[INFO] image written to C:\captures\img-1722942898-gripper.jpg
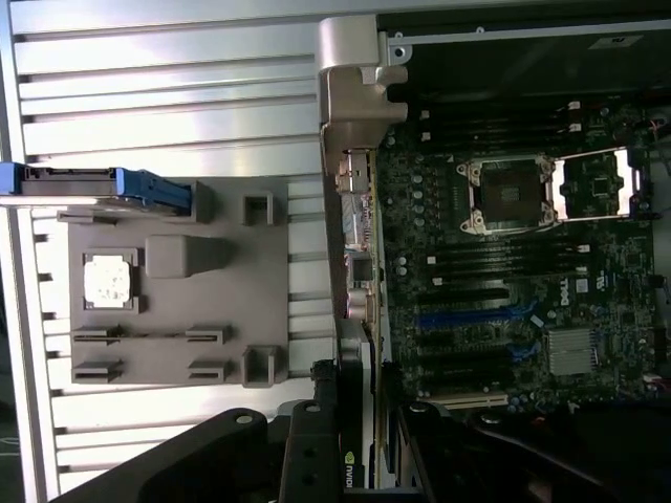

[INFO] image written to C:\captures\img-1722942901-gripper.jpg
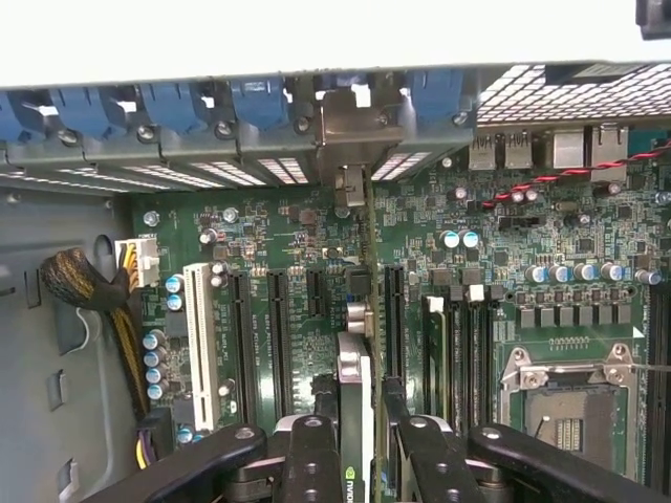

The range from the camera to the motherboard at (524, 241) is 21.8 cm.
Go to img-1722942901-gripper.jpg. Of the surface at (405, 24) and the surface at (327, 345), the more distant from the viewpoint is the surface at (327, 345).
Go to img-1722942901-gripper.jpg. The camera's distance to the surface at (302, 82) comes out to 10.3 cm.
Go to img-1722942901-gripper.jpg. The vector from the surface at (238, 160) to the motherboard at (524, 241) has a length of 16.3 cm.
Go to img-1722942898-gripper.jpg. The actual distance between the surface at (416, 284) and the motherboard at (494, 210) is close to 10.4 cm.
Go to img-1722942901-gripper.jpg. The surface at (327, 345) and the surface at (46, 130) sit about 15.8 cm from each other.
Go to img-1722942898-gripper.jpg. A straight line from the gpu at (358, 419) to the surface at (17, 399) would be 44.4 cm long.
